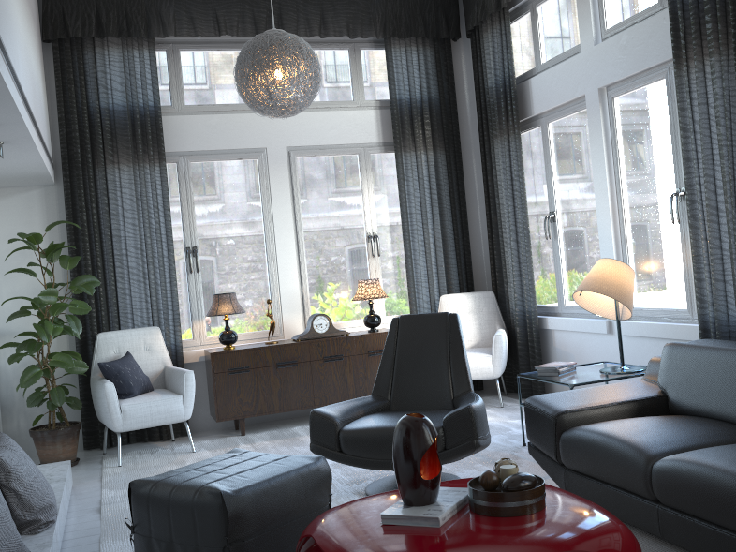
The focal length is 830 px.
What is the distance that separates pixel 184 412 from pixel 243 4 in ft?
9.94

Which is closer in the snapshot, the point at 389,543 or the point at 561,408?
the point at 389,543

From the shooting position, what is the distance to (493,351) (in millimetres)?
5978

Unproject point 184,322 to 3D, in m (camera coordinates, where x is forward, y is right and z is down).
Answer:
(6.21, -1.36, 0.35)

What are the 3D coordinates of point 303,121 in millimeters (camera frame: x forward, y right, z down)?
(6490, -502, -1210)

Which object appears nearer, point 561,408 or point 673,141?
point 561,408

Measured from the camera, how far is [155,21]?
6.01 meters

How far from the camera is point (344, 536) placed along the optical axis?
2524 millimetres

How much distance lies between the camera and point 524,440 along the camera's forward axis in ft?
15.4

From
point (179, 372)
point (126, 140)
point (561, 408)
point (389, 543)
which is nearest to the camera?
point (389, 543)

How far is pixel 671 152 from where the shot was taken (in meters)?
4.69

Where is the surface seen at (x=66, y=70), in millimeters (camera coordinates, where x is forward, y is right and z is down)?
(5860, -2116, -1442)

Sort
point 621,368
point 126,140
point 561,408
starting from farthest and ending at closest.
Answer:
point 126,140 → point 621,368 → point 561,408

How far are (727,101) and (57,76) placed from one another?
438 centimetres

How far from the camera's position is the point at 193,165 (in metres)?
6.26

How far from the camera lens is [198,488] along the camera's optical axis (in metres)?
2.97

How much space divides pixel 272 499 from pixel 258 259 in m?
3.54

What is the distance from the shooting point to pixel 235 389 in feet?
19.0

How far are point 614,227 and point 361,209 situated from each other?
7.07 ft

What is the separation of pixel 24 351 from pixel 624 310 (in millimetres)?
4055

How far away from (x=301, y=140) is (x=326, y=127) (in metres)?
0.23

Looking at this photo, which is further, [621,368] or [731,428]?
[621,368]

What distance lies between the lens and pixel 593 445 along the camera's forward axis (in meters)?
3.23
